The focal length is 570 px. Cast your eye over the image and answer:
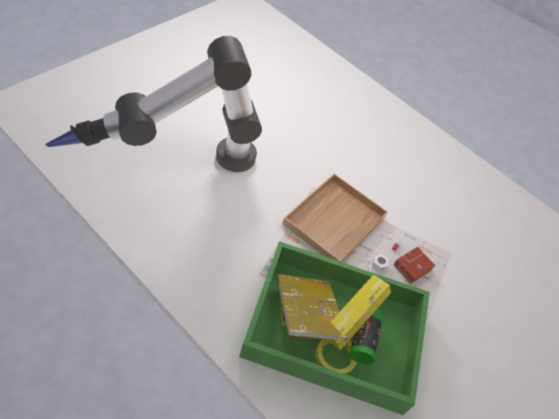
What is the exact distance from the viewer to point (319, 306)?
1.38 metres

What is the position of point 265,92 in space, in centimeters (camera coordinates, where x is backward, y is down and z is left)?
(-191.8, -39.1, 4.6)

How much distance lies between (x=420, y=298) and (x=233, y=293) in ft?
1.55

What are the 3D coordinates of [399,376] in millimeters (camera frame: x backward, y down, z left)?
(-1382, 398, -287)

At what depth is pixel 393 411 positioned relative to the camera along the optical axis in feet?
4.36

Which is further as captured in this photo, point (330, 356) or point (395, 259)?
point (395, 259)

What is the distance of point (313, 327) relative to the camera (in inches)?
51.57

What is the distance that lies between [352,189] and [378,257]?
234 millimetres

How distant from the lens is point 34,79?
1.77 meters

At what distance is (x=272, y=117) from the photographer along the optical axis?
185.1 cm

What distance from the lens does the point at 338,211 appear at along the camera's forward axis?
5.432ft

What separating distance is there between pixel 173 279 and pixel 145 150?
44.6 cm

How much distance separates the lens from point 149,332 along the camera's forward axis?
6.488 feet

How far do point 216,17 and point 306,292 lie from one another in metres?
1.20

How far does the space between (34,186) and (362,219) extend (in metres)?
1.37

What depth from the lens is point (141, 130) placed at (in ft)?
4.61

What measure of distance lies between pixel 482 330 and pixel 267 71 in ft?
3.56

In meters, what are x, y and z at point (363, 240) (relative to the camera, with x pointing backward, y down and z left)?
(-1.610, 0.087, -0.233)

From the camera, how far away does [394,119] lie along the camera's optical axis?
1945mm
